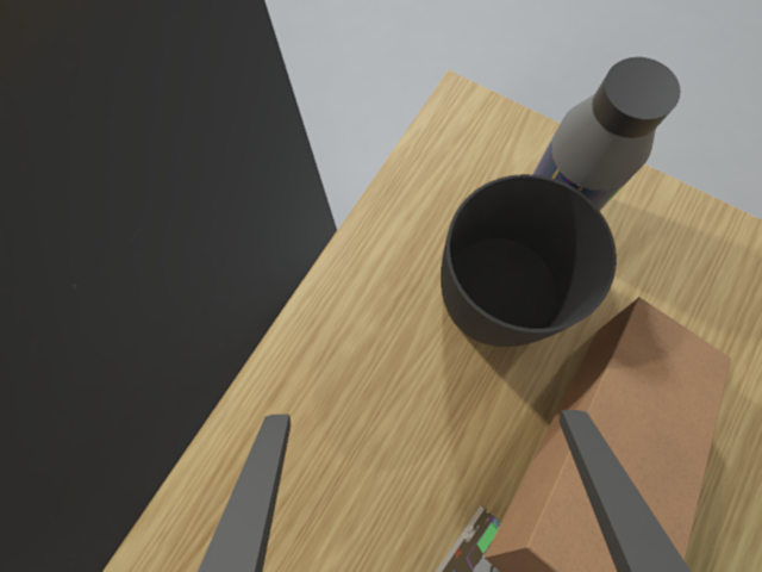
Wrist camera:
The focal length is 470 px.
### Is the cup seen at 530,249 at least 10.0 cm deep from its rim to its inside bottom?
no

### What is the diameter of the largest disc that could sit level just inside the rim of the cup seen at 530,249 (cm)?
7.4

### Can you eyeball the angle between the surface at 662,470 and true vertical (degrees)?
66

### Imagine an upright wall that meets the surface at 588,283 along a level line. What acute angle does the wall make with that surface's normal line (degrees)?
88

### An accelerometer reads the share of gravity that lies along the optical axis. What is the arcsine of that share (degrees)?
74

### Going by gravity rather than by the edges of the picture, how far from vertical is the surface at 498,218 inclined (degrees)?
5

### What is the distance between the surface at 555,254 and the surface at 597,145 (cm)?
7.7

